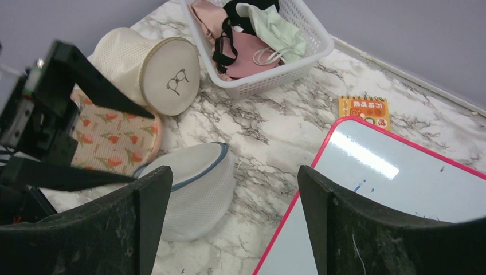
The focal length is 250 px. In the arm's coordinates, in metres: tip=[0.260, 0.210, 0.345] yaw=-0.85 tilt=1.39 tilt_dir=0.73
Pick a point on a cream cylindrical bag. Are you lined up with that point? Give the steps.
Cream cylindrical bag: at (151, 67)
Going straight down, the gripper lands at: (250, 241)
Gap right in the picture ≈ -0.178 m
Gap up in the picture ≈ 0.290 m
Picture right, in the arm's axes = (cos(yaw), sin(yaw)) = (cos(-0.85), sin(-0.85)) = (0.660, -0.751)
Picture up, in the arm's axes = (-sin(yaw), cos(yaw)) = (0.751, 0.660)
Move = gap right × picture right + gap up × picture up = -0.178 × (0.660, -0.751) + 0.290 × (0.751, 0.660) = (0.100, 0.325) m
Goal = tip + move = (0.260, 0.210) + (0.100, 0.325) = (0.360, 0.535) m
Distance to move = √(0.100² + 0.325²) = 0.340 m
Lined up (within 0.02 m)? 0.340 ≥ 0.02, so no
